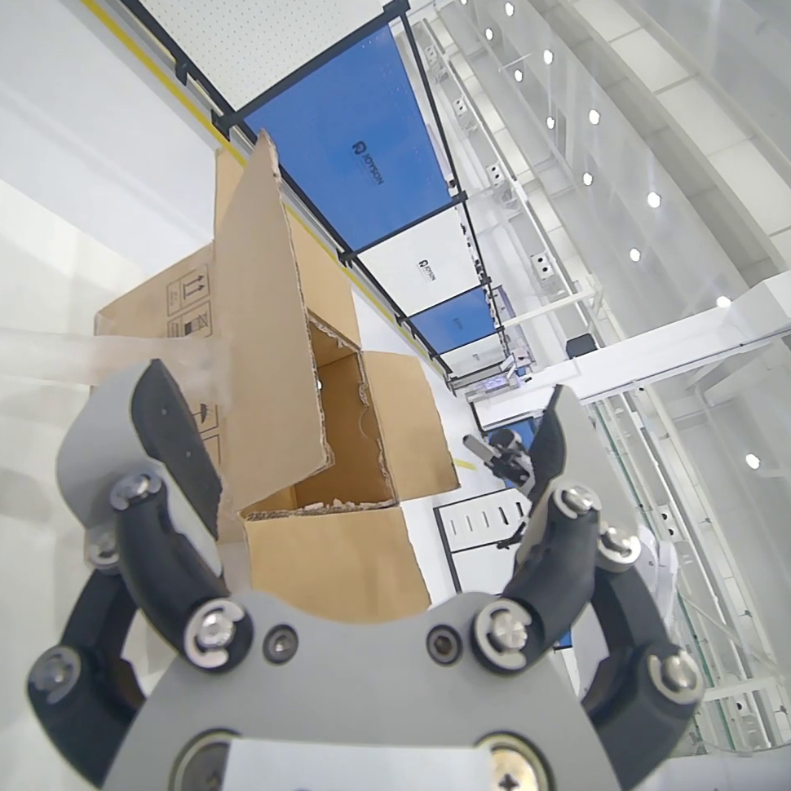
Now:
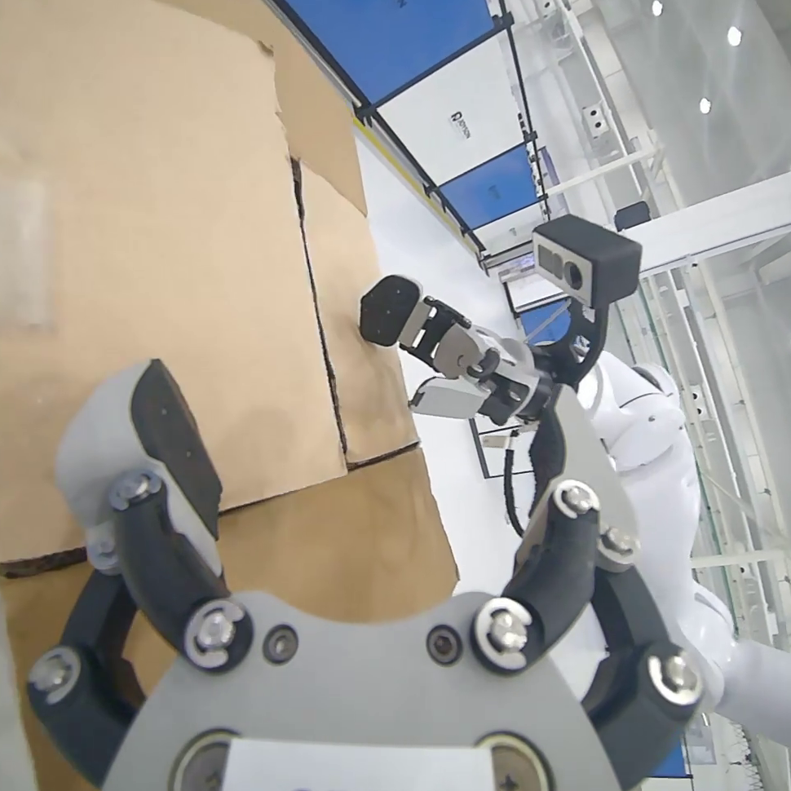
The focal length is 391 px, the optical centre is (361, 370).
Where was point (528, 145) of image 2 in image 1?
[484, 287]
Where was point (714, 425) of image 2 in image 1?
[688, 546]
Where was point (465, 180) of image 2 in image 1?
[432, 313]
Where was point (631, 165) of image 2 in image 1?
[576, 302]
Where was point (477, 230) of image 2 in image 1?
[444, 355]
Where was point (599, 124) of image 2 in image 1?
[546, 269]
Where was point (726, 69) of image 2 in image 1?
[649, 225]
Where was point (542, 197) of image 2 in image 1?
[500, 329]
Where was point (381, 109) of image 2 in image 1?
[360, 255]
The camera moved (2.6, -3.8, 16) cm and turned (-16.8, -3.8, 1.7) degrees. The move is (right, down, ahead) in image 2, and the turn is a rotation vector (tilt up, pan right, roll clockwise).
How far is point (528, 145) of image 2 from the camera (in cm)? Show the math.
Match in image 1: (484, 287)
Lens distortion: small
Corrected for the turn = (484, 287) rotated by (16.8, 3.8, -1.7) degrees = (525, 146)
Parallax in x = 525 - 528 = -3 px, too small to triangulate
Depth ≈ 338.5 cm
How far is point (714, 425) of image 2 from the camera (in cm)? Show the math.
Match in image 1: (688, 546)
Lens distortion: too large to triangulate
Depth ≈ 513.8 cm
